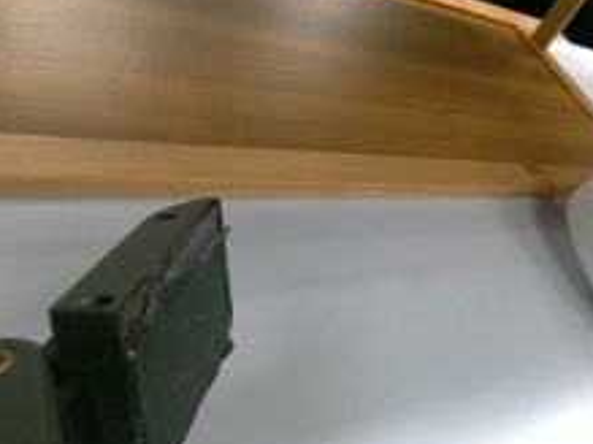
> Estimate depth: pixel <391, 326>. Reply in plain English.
Relative to the camera, pixel <391, 326> sits at a depth of 227 mm.
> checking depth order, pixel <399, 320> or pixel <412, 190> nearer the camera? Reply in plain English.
In the depth comparison of pixel <399, 320> and pixel <412, 190>, the closer one is pixel <399, 320>.
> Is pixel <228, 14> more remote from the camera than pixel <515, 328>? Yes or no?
Yes
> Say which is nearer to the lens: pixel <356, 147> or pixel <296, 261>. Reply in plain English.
The nearer to the camera, of pixel <356, 147> and pixel <296, 261>, is pixel <296, 261>.
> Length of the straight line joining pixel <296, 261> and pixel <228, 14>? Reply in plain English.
The real-world distance between pixel <296, 261> and pixel <228, 14> is approximately 159 mm.
